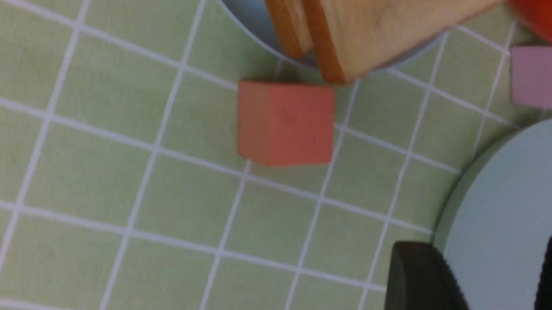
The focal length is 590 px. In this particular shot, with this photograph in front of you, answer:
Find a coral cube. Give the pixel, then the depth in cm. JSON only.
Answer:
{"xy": [286, 123], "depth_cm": 25.7}

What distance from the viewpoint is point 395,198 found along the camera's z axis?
0.337 meters

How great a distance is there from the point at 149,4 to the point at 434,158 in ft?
0.614

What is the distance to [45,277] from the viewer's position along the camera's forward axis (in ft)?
0.821

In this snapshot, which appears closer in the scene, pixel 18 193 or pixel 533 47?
pixel 18 193

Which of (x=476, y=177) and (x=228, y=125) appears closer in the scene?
(x=228, y=125)

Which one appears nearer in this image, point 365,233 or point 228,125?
point 228,125

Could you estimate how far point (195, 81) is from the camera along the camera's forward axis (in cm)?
27.0

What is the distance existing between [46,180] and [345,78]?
0.429ft

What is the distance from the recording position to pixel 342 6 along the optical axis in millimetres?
225

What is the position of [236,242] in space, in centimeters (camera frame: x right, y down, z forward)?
(-2.0, 4.3, 29.2)

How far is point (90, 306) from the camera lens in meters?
0.261

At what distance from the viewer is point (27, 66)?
0.774 ft

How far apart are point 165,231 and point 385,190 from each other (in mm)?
129

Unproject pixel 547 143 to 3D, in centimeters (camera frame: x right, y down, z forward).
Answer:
(17.6, -0.8, 38.6)

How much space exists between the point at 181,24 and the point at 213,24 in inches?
0.62

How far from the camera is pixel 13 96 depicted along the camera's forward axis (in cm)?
23.5

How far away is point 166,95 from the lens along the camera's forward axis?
0.868 ft
